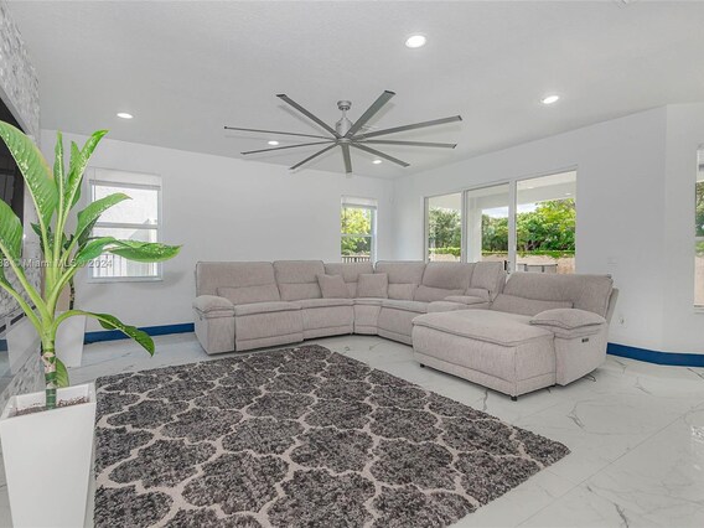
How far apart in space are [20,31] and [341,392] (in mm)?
3449

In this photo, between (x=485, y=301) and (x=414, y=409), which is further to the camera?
(x=485, y=301)

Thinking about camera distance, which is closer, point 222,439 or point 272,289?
point 222,439

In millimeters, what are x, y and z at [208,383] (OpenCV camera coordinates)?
(-1242, 1037, 3100)

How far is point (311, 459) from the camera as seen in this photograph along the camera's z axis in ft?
6.43

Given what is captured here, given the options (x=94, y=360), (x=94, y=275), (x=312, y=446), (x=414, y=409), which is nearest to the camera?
(x=312, y=446)

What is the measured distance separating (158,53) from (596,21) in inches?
122

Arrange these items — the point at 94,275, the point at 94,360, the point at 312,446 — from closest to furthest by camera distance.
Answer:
the point at 312,446 < the point at 94,360 < the point at 94,275

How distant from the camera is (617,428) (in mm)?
2345

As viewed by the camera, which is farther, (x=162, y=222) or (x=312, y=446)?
(x=162, y=222)

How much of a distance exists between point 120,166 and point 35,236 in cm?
202

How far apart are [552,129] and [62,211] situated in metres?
4.90

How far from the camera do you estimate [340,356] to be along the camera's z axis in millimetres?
3958

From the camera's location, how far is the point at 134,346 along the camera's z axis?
437cm

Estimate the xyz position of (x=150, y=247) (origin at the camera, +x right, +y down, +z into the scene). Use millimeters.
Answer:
(-892, -73, 1581)

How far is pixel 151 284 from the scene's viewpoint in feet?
16.3

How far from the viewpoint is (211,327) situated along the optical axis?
392 centimetres

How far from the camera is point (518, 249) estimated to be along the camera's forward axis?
5.24 metres

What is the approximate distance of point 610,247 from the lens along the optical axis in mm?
4187

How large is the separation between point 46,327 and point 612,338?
5094 mm

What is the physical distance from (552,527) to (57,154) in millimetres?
2635

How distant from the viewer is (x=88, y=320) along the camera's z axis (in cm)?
447

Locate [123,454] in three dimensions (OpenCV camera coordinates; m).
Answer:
(-1.27, 1.06, 1.99)
